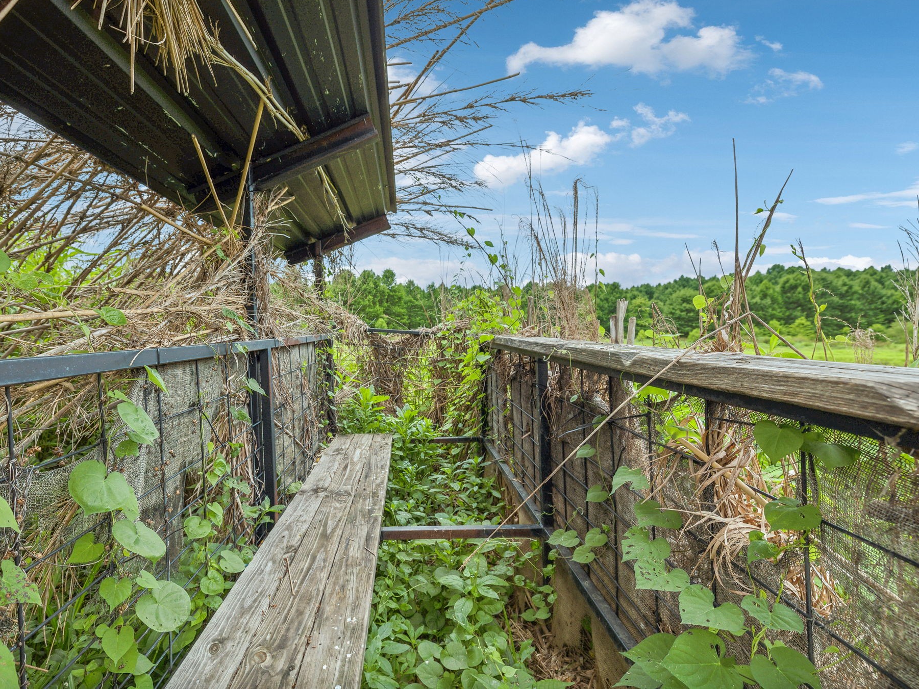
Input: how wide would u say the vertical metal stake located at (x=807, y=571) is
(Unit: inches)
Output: approximately 0.5 inches
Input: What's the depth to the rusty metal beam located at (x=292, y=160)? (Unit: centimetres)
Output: approximately 233.2 centimetres
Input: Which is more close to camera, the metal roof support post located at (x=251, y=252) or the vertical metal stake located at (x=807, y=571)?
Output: the vertical metal stake
